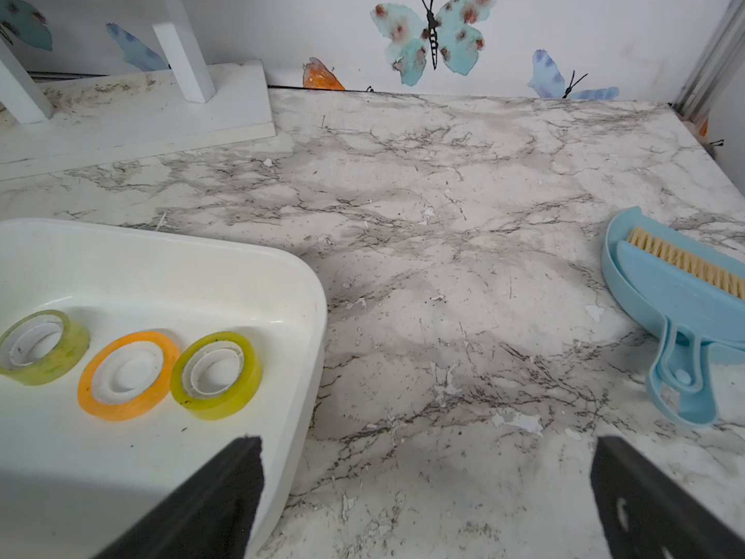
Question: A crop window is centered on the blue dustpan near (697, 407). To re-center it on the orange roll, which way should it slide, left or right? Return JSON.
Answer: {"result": "left"}

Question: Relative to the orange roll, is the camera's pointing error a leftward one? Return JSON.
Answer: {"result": "no"}

